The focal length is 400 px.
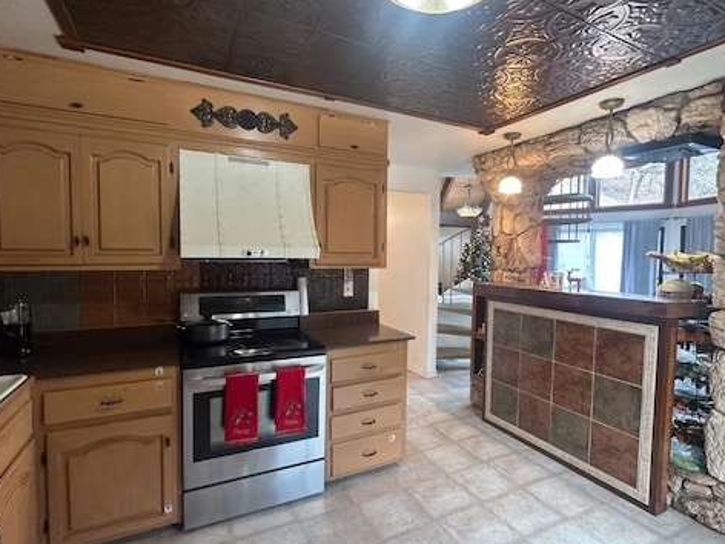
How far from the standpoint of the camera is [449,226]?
9.43 meters

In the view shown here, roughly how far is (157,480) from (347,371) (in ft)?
3.86

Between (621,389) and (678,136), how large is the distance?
1.65m

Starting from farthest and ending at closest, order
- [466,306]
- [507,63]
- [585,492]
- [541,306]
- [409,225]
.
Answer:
[466,306] → [409,225] → [541,306] → [585,492] → [507,63]

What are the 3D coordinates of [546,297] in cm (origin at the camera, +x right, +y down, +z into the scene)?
(142, 19, 299)

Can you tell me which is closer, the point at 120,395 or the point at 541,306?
the point at 120,395

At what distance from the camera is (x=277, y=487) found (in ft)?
7.98

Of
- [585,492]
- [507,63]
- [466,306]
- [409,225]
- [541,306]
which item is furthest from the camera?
[466,306]

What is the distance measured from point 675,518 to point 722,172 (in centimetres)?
204

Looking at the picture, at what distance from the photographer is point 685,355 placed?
2795 millimetres

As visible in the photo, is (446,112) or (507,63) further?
(446,112)

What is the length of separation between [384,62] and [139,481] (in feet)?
8.22

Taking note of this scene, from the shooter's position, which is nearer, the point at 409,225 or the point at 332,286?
the point at 332,286

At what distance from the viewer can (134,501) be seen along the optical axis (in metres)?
2.14

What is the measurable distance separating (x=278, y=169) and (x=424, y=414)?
2.60 m

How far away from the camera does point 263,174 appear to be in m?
2.62

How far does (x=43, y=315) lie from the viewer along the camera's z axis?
8.10 ft

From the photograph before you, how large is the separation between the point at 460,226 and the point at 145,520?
26.8 feet

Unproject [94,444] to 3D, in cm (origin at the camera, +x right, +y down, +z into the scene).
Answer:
(-131, 85, 205)

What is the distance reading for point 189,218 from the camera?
2.38m

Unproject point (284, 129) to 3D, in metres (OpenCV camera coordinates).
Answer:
(-0.50, -0.94, 2.69)

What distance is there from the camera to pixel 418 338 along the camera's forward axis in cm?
491

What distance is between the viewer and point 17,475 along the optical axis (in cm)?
173
